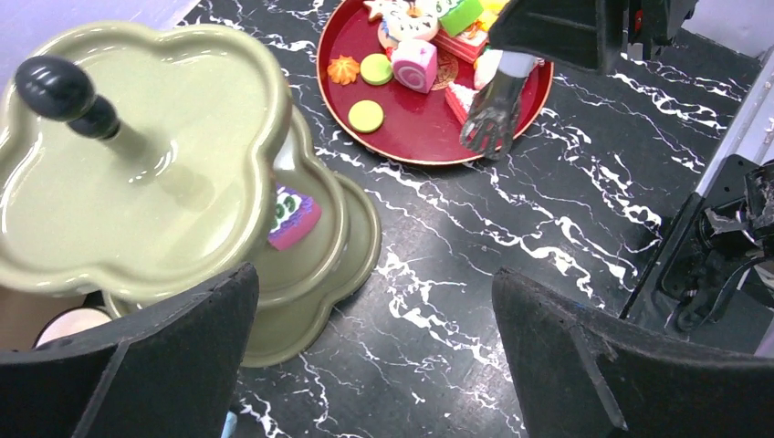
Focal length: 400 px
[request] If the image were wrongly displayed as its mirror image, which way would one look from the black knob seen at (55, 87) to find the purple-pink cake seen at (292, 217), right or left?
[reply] Left.
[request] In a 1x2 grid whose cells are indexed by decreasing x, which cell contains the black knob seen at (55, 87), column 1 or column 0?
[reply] Column 1.
